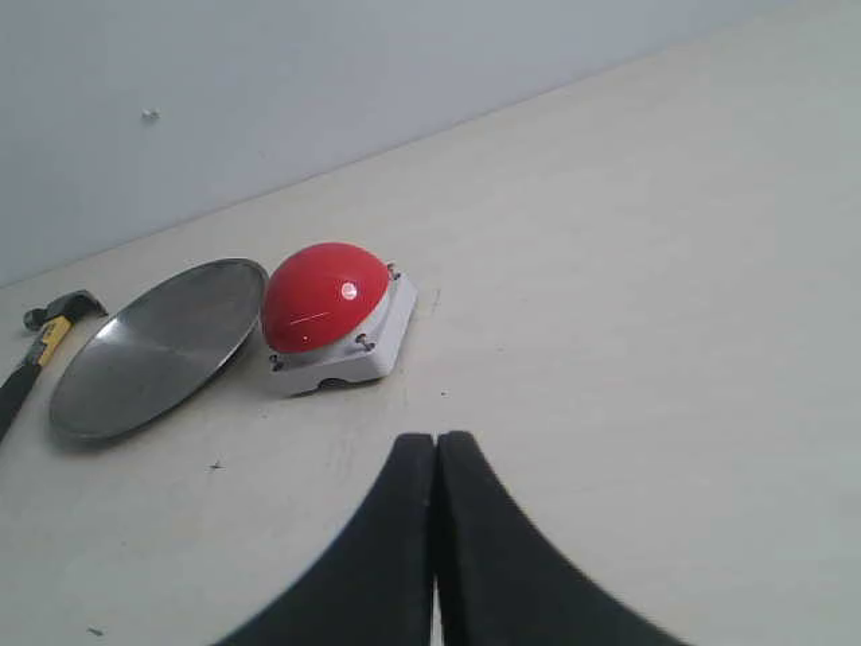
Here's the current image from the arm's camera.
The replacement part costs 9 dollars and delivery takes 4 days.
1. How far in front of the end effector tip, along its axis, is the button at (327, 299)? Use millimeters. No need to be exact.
roughly 281 mm
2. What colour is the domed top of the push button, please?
Bright red
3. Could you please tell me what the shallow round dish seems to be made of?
The dish seems to be made of metal.
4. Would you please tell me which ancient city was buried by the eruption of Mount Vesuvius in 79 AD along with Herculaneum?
Pompeii
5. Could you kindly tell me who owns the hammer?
I'm afraid I can't tell who owns the hammer from the photo.
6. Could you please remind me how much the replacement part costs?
9 dollars
